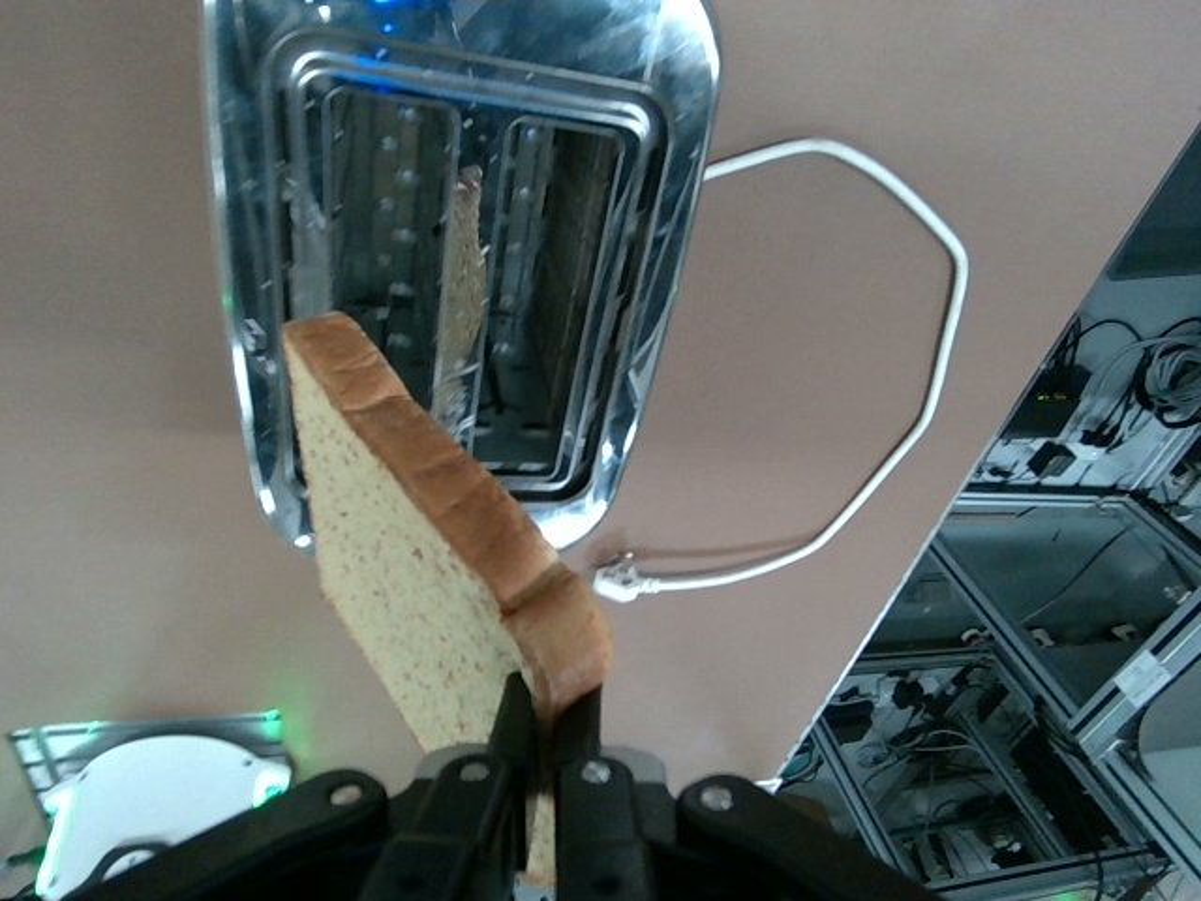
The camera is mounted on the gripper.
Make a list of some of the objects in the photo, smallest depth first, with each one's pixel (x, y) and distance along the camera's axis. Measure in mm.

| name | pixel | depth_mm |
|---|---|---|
| silver metal toaster | [501, 194] | 233 |
| white cable | [622, 580] | 608 |
| black power adapter | [1051, 458] | 1734 |

